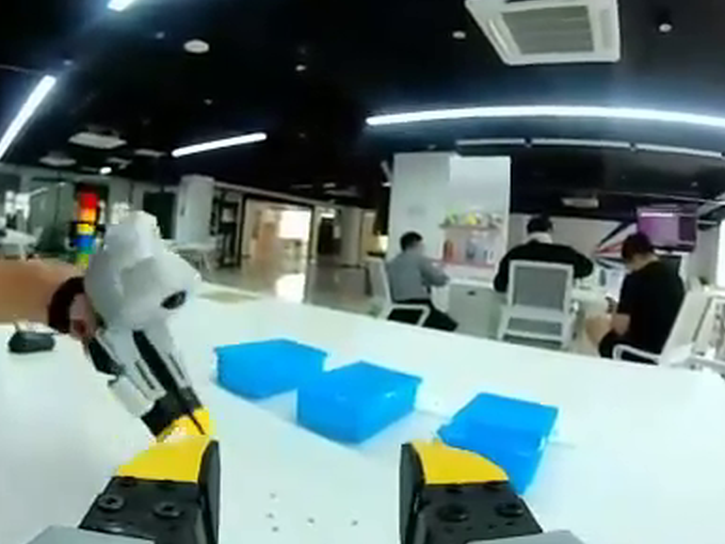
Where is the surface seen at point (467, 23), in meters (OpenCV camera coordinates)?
(0.818, -1.755, 2.391)

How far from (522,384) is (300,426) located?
47.3 cm

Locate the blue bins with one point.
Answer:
[356,400]

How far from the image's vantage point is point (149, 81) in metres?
3.456

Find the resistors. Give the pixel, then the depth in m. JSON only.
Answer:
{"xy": [309, 520], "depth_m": 0.307}

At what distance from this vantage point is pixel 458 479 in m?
0.088

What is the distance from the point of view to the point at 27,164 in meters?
4.236

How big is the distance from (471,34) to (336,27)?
1035 mm

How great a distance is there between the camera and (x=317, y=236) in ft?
15.656

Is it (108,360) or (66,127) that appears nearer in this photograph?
(108,360)

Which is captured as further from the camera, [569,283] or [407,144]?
[407,144]

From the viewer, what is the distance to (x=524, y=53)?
2.348 metres

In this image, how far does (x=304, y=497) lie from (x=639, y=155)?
18.857ft

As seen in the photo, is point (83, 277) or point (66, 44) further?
point (66, 44)

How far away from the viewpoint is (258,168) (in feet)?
15.557

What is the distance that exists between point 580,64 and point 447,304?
2366 mm

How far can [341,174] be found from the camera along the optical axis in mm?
4789

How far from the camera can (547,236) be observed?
2553 millimetres

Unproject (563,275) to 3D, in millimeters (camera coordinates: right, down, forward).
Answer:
(1331, 34, 2386)
